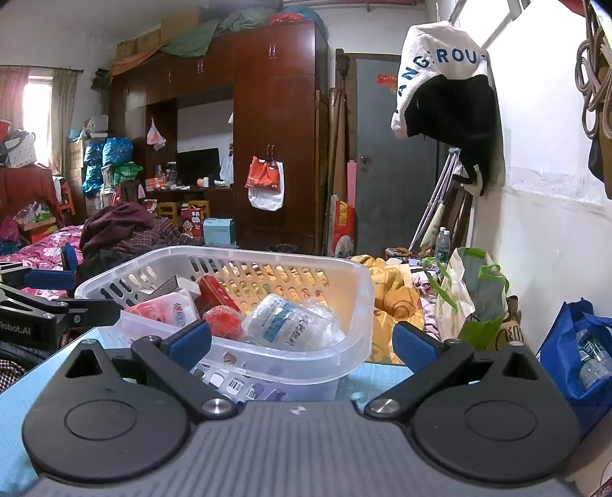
Of the pair pixel <340, 21> and pixel <495, 187>, the one farther out is pixel <340, 21>.
Of the pair pixel <365, 187> and pixel <281, 69>, the one farther out is pixel <365, 187>.
The camera is separated from pixel <383, 119> by 8 feet.
